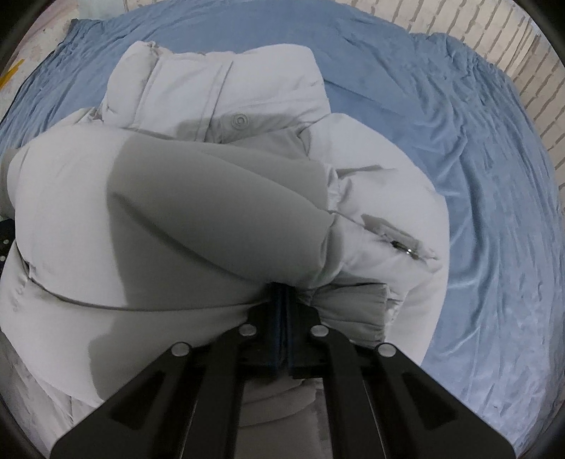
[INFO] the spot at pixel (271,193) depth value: 4 inches.
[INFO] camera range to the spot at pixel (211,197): 3 inches.
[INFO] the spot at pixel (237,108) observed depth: 5 inches.
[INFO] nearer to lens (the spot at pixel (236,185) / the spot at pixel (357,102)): The spot at pixel (236,185).
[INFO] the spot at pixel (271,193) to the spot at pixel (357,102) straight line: 8 inches.
